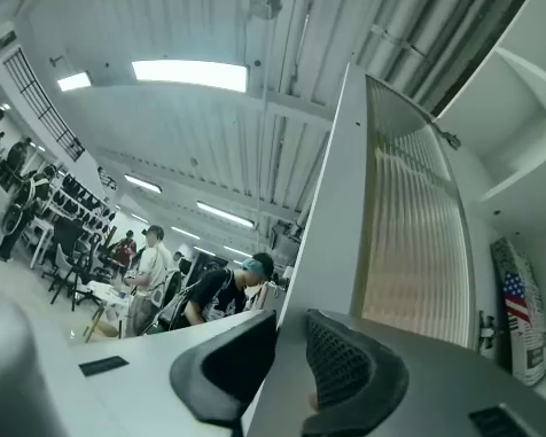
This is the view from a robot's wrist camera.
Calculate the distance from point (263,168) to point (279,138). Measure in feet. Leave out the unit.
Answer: 2.0
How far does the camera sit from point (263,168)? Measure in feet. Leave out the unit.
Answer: 7.8
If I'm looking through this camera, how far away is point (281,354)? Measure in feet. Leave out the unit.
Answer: 0.3
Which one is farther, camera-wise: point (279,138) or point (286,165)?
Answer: point (286,165)
